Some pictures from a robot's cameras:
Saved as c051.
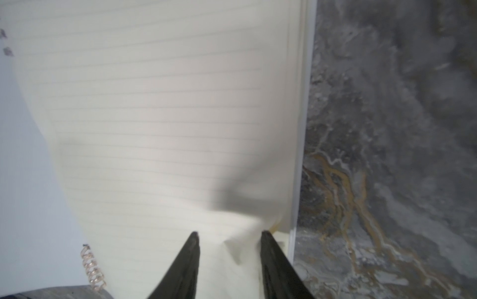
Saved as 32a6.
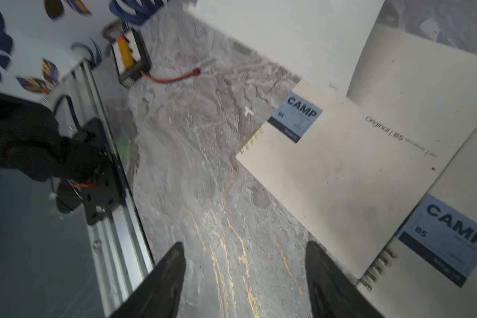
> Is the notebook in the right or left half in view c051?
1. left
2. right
1. left
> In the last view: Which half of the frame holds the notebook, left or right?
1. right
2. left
1. right
